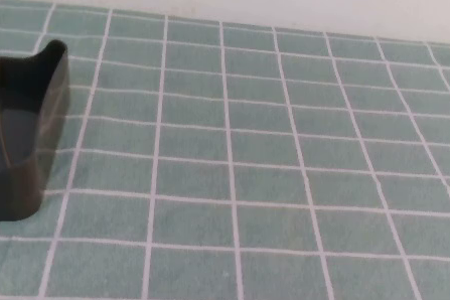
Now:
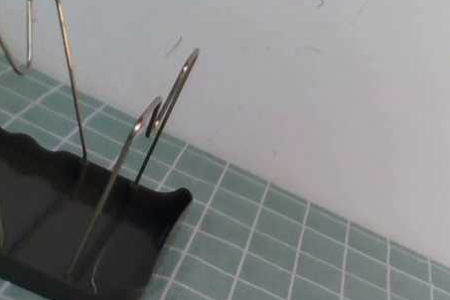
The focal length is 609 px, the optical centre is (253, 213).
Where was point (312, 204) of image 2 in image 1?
[225, 23]
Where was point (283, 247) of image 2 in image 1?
[205, 76]
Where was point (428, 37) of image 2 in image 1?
out of view
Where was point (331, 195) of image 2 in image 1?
[243, 5]
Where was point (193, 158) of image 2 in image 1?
[67, 16]
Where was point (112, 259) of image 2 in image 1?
out of view
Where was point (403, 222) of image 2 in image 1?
[333, 6]
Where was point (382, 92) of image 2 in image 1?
out of view
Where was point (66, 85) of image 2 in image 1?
out of view
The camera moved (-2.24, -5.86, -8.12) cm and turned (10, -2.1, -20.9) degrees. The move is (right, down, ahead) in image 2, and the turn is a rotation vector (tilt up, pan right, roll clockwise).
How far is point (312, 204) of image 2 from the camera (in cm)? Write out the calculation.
Same point in image 1: (225, 23)
Lens distortion: small
Without the rotation = (225, 23) rotated by (-10, 2.1, 20.9) degrees = (296, 139)
Shift in y = 139 − 204 = -65 px
Pixels from centre = 139 − 213 = -74 px
Depth = (focal length × move down − pixels from centre × move ahead) ÷ shift = (609 × (-5.86) − (-74) × (-8.12)) ÷ (-65) = (-3568.74 − 600.88) ÷ (-65) = -4169.62 ÷ (-65) = 64.1 cm
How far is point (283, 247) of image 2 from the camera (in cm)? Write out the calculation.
Same point in image 1: (205, 76)
Lens distortion: small
Without the rotation = (205, 76) rotated by (-10, 2.1, 20.9) degrees = (260, 178)
Shift in y = 178 − 247 = -69 px
Pixels from centre = 178 − 213 = -35 px
Depth = (focal length × move down − pixels from centre × move ahead) ÷ shift = (609 × (-5.86) − (-35) × (-8.12)) ÷ (-69) = (-3568.74 − 284.2) ÷ (-69) = -3852.94 ÷ (-69) = 55.8 cm
